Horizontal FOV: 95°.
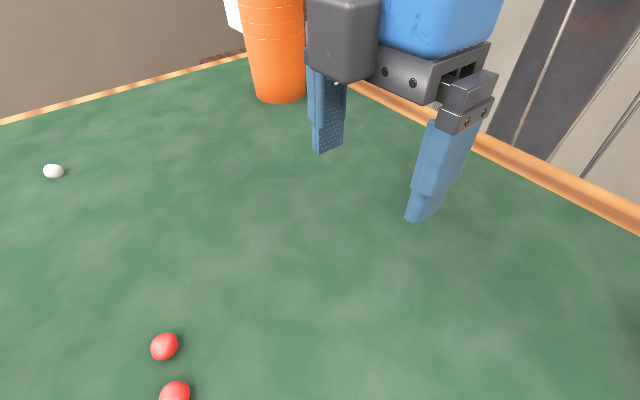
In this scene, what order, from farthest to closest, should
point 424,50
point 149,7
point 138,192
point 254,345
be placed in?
point 149,7 > point 138,192 > point 254,345 > point 424,50

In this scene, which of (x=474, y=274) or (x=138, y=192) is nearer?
(x=474, y=274)

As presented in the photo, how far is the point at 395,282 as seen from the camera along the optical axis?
246 mm

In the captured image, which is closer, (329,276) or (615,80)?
(329,276)

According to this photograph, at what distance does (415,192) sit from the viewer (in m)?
0.184

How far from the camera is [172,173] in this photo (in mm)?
350

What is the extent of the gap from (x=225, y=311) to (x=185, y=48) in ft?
5.433

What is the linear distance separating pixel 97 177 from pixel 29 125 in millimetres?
201

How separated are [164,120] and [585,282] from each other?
0.519 m

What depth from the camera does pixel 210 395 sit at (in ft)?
0.632

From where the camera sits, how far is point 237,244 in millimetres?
276

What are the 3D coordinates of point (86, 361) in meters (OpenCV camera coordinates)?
(-0.164, 0.114, 0.208)

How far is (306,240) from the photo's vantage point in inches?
10.94

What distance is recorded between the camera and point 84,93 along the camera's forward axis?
135.7 cm

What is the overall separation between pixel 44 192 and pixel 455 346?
1.433 feet

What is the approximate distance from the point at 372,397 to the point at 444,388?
0.048 metres

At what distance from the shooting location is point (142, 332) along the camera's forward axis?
0.221 m

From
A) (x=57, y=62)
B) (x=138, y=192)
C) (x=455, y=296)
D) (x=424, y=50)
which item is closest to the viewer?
(x=424, y=50)

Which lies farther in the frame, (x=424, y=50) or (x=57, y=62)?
(x=57, y=62)

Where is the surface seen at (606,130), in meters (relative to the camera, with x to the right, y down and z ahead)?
(1.109, -0.269, 1.146)

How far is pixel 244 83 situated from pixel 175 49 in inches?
49.66

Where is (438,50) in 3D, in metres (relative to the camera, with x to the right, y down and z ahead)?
(0.050, -0.063, 0.125)

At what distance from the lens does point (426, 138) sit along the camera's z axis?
0.160 meters
